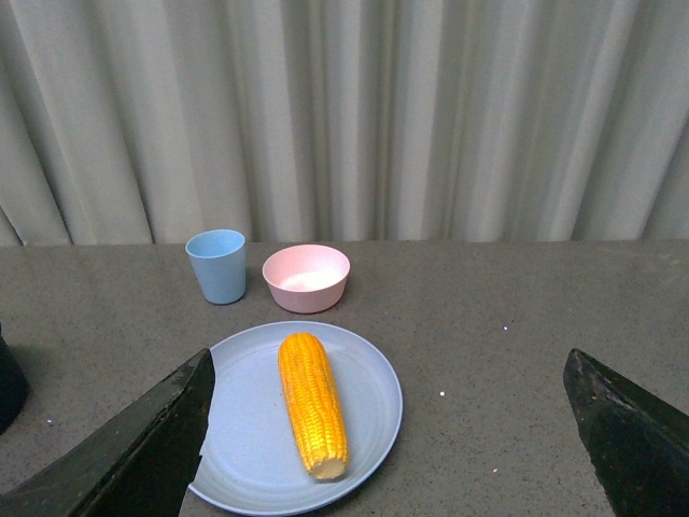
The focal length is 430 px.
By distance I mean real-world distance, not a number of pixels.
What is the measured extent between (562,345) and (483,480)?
21.9 centimetres

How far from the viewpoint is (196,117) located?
2.065ft

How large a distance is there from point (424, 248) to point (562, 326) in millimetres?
256

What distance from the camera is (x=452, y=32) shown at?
60.2 cm

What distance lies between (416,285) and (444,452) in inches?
10.85

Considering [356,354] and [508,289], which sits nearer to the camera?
[356,354]

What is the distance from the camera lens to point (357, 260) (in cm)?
69.0

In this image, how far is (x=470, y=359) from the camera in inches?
19.12

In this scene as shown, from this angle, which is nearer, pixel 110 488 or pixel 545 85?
pixel 110 488

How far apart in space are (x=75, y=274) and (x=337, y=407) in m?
0.514

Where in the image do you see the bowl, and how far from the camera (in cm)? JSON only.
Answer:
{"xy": [307, 276], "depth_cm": 63.6}

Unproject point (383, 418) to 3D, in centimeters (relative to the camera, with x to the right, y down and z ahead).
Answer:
(3.6, 14.5, 40.2)

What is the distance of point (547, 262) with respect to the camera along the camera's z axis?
2.212 feet

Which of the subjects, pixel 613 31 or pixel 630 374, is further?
pixel 613 31

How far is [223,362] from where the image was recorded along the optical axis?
18.36 inches

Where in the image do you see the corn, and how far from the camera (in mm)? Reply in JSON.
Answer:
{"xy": [313, 404], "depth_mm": 376}

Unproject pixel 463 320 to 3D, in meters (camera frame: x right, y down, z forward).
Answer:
(0.151, 0.073, 0.548)

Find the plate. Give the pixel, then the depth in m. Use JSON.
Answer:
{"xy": [366, 421], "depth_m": 0.404}

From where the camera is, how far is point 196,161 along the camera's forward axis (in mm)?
661

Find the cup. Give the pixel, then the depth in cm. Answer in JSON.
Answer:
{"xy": [218, 266], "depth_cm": 55.0}

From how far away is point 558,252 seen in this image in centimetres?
70.1
